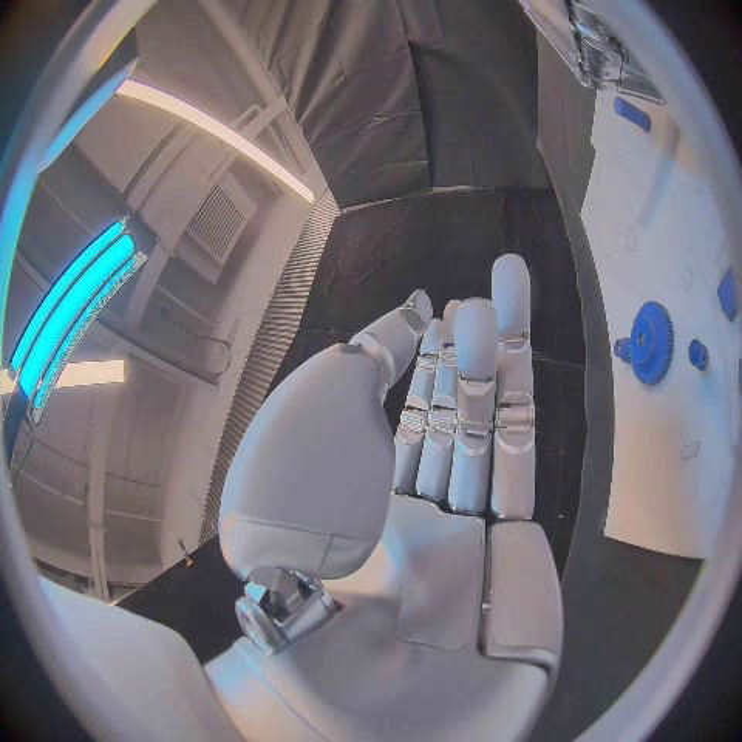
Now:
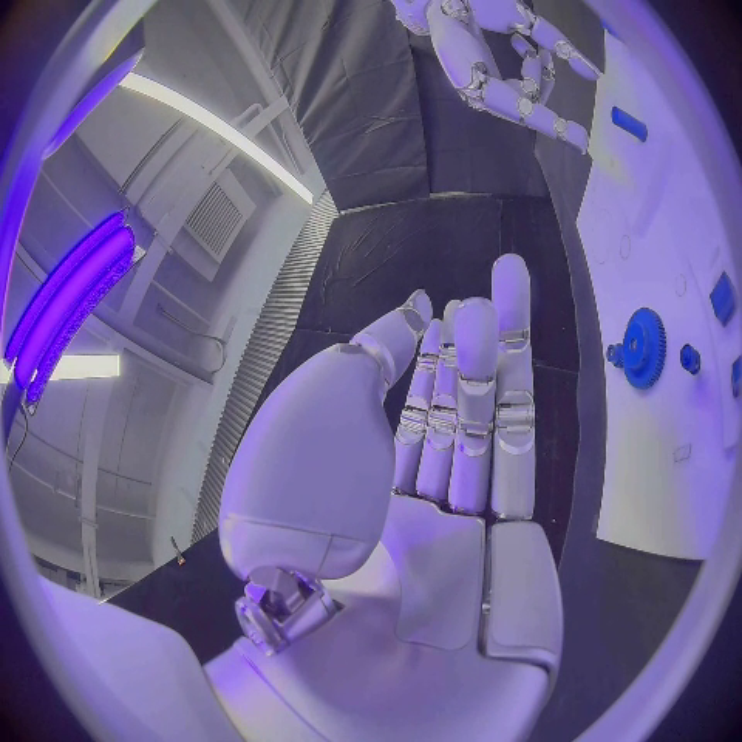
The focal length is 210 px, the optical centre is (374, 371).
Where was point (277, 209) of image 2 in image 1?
[278, 209]
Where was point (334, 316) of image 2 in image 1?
[338, 314]
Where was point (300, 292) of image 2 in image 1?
[303, 292]
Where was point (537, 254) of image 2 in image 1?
[540, 247]
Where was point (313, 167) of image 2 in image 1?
[313, 166]
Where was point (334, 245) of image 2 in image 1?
[336, 243]
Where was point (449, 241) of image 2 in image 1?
[451, 236]
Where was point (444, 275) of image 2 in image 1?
[447, 271]
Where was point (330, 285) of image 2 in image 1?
[333, 284]
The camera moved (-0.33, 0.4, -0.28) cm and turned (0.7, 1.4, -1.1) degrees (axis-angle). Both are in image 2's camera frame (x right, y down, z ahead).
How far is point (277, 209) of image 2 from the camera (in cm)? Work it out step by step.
Match in image 1: (278, 209)
Lens distortion: too large to triangulate
Estimated depth: about 178.3 cm
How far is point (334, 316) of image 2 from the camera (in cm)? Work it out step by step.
Match in image 1: (338, 314)
Lens distortion: too large to triangulate
Estimated depth: about 107.3 cm
